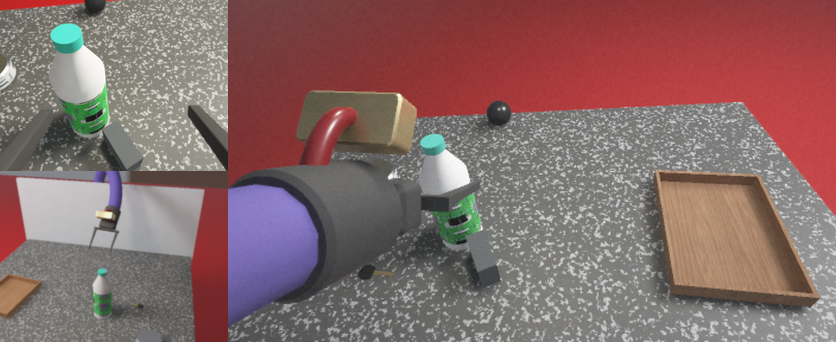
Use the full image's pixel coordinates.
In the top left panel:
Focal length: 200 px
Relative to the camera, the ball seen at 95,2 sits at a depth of 0.489 m.
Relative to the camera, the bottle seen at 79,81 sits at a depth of 0.217 m.
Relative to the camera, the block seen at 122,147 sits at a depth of 0.278 m.
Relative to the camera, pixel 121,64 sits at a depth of 0.426 m.
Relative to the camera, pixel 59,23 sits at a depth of 0.510 m.
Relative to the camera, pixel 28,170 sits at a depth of 0.303 m.
